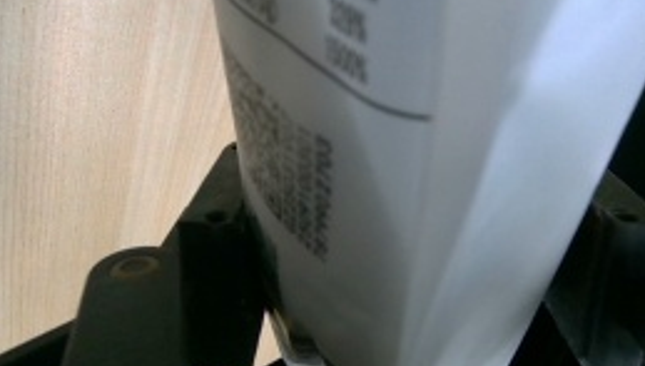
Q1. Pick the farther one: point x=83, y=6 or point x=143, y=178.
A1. point x=143, y=178

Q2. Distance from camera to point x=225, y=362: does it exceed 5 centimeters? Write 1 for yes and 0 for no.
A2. 1

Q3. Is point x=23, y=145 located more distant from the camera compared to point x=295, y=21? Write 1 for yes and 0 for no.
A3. 1

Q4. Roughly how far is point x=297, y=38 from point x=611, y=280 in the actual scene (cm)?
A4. 5.7 centimeters

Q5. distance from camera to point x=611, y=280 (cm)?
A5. 7.6 centimeters

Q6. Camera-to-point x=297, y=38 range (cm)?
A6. 4.9 centimeters

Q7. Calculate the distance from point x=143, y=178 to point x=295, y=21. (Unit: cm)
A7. 20.3 centimeters

